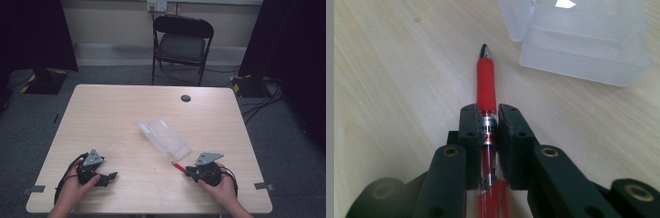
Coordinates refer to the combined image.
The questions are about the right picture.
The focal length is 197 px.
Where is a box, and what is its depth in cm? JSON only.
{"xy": [586, 40], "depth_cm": 14.7}
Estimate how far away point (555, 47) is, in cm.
14.5
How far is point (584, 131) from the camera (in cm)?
11.4
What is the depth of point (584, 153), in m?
0.108
